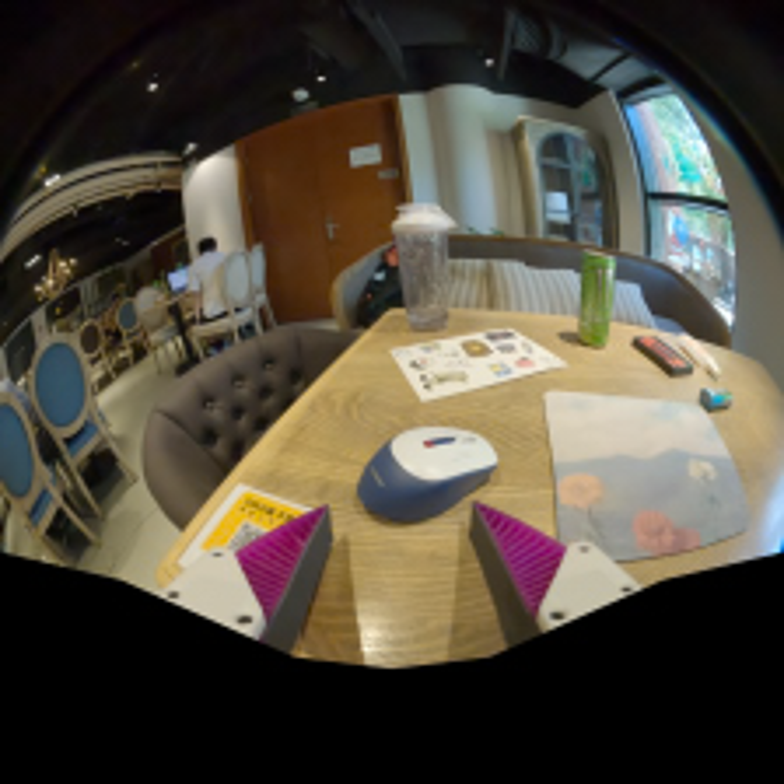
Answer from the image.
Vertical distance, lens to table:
186 millimeters
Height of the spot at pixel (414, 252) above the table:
144 millimeters
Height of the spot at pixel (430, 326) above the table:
16 millimeters
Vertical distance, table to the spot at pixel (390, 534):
0 millimeters
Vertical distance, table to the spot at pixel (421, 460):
34 millimeters
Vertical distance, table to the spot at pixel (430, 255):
137 millimeters
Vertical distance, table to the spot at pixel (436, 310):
42 millimeters
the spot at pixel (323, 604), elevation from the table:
0 millimeters
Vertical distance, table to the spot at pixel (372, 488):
22 millimeters
